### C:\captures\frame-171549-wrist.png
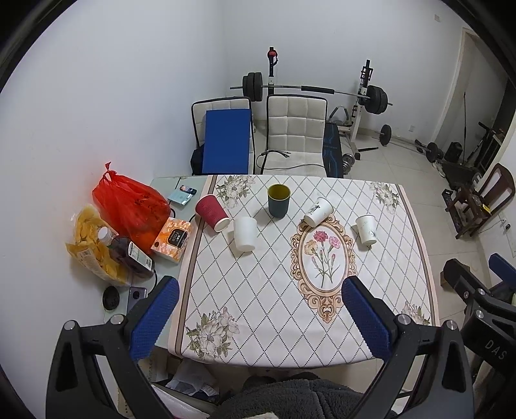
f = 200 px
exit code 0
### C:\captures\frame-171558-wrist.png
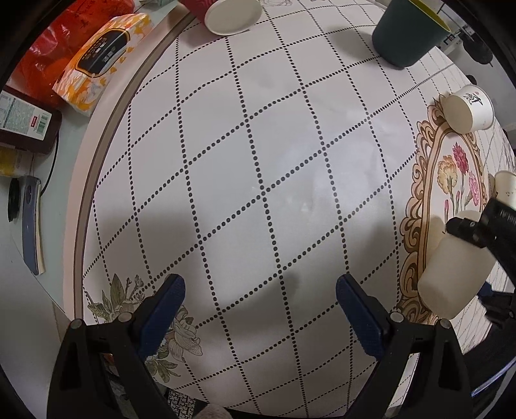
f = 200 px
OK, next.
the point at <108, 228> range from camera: 23.6 cm
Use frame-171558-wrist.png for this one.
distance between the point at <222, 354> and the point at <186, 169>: 27.5 cm
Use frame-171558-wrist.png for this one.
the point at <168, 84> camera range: 23.1 cm
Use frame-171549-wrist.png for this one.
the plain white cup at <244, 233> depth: 59.1 cm
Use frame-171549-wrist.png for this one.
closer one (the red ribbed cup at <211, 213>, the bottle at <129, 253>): The bottle
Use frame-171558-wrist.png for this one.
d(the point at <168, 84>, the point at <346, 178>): 30.7 cm
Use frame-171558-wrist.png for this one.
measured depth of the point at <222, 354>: 24.1 cm
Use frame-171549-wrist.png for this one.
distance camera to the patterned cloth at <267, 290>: 53.2 cm
